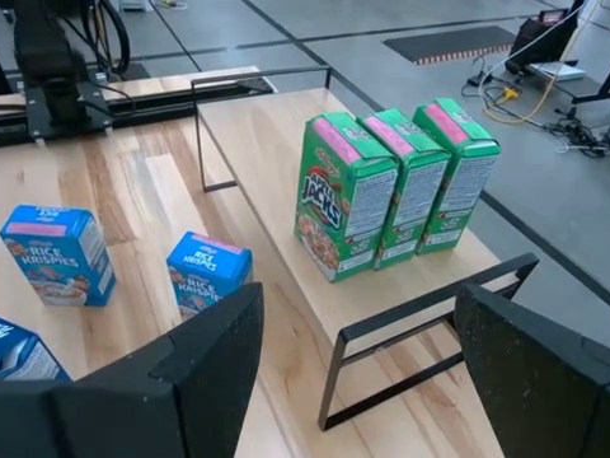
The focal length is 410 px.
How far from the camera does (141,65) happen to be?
2.79m

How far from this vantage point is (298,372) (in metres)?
0.45

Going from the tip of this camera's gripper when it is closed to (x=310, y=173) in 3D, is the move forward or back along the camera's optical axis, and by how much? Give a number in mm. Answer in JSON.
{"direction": "forward", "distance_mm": 228}

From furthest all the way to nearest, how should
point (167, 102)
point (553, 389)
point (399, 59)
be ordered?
point (399, 59) > point (167, 102) > point (553, 389)

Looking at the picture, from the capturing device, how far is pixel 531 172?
226.2 cm

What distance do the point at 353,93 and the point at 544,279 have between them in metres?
1.67

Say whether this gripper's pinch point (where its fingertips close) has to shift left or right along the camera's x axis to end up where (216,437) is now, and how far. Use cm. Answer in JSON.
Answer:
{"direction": "left", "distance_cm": 3.2}

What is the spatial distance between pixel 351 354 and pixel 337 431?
148mm

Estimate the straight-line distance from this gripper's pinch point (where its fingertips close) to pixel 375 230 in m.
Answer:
0.23

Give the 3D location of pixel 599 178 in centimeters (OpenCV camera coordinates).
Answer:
(169.1, -28.9, 227.2)

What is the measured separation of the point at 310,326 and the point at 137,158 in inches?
16.91

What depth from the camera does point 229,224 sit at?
2.004 feet

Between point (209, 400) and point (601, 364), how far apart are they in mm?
64

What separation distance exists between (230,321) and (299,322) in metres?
0.43

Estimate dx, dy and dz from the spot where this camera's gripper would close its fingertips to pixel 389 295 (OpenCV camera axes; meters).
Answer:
(0.059, 0.039, 0.250)

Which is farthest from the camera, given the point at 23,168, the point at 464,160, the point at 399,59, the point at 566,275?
the point at 399,59

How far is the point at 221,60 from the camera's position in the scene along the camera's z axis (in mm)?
2937

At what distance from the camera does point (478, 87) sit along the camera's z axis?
9.703 feet

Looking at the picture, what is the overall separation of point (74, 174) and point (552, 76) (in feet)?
10.44

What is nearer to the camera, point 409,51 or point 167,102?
point 167,102

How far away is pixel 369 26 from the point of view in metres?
3.65

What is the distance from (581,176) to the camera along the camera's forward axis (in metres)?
2.27

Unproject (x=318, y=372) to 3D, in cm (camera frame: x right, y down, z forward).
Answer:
(1.5, 15.9, 45.5)

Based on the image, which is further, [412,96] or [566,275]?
[412,96]

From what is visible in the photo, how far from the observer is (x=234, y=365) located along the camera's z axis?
8.4 cm

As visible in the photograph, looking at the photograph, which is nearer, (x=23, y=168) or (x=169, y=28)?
(x=23, y=168)

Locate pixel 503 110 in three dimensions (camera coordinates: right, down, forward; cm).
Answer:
(136.7, -81.6, 275.9)
